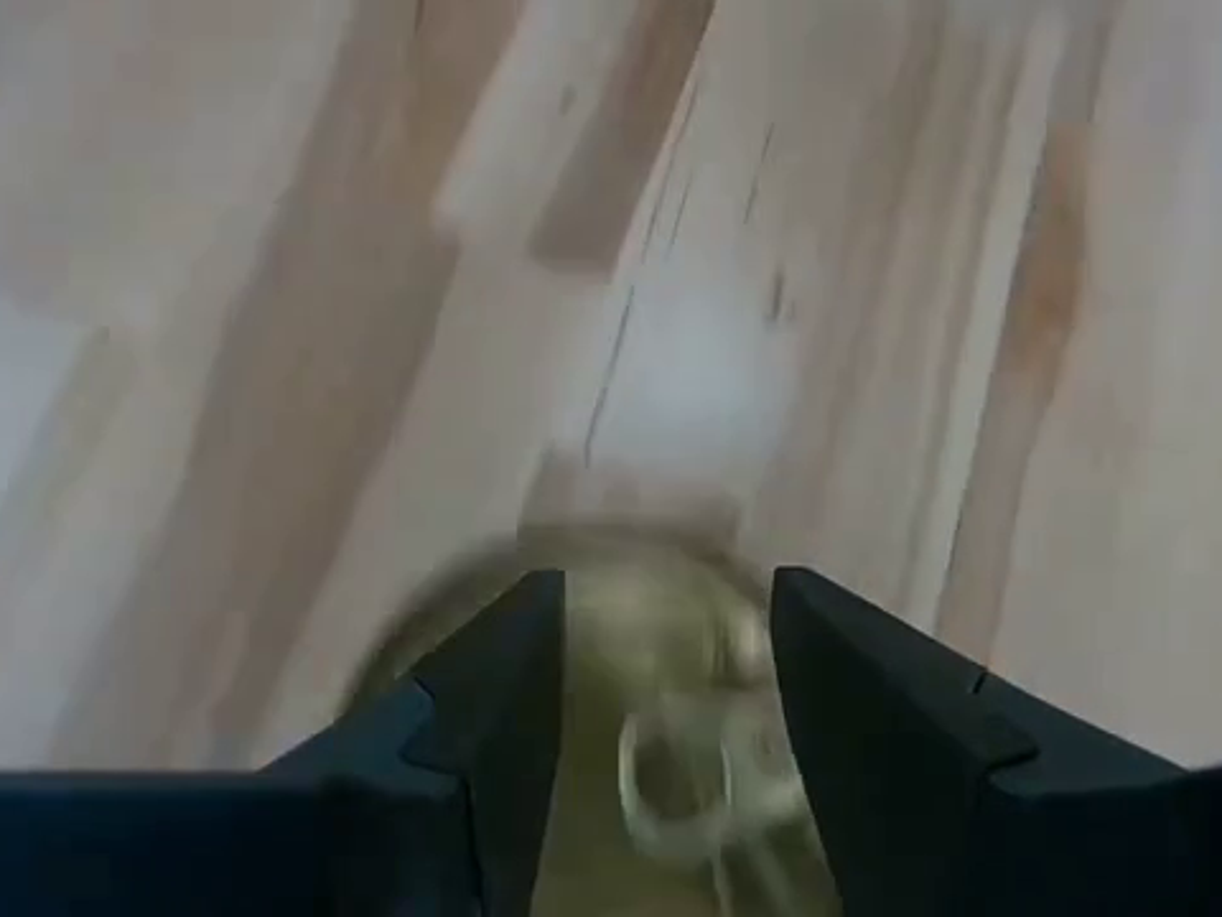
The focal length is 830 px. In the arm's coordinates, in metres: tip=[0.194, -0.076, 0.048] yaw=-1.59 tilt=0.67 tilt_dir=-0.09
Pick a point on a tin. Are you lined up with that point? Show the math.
Tin: pixel (660, 727)
Going straight down, the gripper lands at: (641, 651)
Gap right in the picture: about 0.003 m
Gap up in the picture: about -0.015 m
Picture right, in the arm's axes = (cos(yaw), sin(yaw)) = (cos(-1.59), sin(-1.59)) = (-0.019, -1.000)
Picture up, in the arm's axes = (-sin(yaw), cos(yaw)) = (1.000, -0.019)
Move = gap right * picture right + gap up * picture up = 0.003 * (-0.019, -1.000) + (-0.015) * (1.000, -0.019) = (-0.015, -0.003) m
New position = tip + move = (0.194, -0.076) + (-0.015, -0.003) = (0.179, -0.079) m
Distance to move = sqrt((-0.015)^2 + (-0.003)^2) = 0.015 m
Lined up (within 0.02 m)? 0.015 < 0.02, so yes
